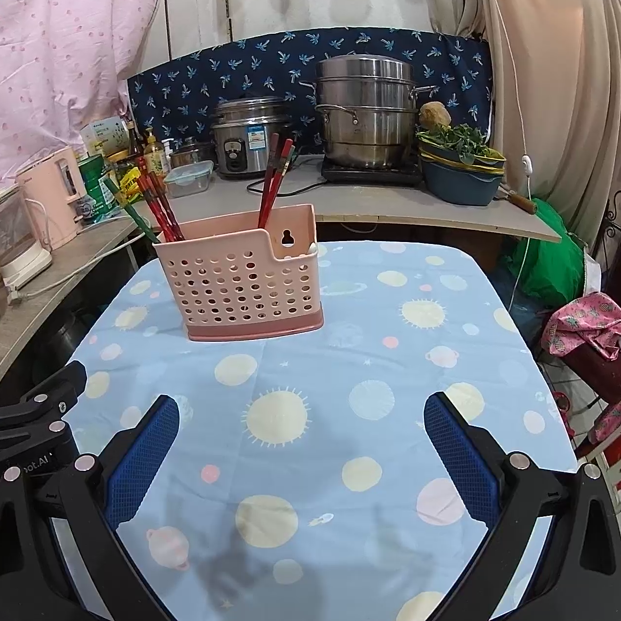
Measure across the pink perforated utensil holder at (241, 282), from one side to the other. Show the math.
Physical size ~ 15.9 cm
Edge pixels: (232, 214), (249, 338)
Apparent size = sqrt((249 - 232)**2 + (338 - 214)**2) = 125 px
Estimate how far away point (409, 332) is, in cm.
36.7
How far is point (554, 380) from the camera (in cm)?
107.3
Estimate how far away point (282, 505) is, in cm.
22.4
